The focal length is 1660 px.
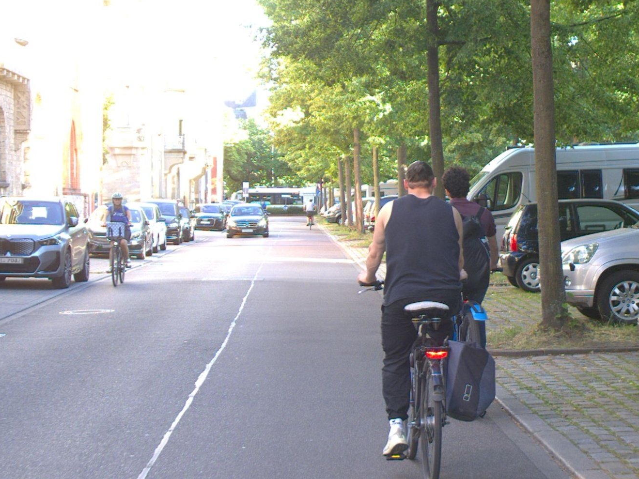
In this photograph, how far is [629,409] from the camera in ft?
39.9

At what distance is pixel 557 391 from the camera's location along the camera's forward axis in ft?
44.1

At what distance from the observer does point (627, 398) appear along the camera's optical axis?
507 inches

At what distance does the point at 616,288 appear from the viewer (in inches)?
743

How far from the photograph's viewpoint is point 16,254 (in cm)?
2843

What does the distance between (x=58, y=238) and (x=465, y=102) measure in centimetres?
741

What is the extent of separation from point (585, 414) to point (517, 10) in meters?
16.1

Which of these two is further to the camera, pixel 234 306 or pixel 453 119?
pixel 453 119

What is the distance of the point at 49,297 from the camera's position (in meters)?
26.3

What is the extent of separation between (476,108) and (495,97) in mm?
655

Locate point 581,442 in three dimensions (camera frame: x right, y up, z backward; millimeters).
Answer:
(1681, -1295, -10643)

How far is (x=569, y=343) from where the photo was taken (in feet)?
54.0

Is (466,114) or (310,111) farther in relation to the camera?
(310,111)

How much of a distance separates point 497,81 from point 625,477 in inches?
792

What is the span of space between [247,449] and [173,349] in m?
7.34

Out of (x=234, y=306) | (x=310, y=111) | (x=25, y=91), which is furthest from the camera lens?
(x=310, y=111)

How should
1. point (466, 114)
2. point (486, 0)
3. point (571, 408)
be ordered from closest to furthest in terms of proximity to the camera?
point (571, 408)
point (486, 0)
point (466, 114)

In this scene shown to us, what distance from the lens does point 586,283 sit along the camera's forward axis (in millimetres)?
19027

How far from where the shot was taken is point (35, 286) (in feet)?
95.4

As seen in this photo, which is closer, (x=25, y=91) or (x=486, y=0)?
(x=486, y=0)

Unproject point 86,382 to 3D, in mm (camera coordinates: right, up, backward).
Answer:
(-1987, -1211, -14178)

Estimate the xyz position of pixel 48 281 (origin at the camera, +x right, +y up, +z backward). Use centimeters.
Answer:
(-499, -77, -3063)

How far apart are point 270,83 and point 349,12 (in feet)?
125
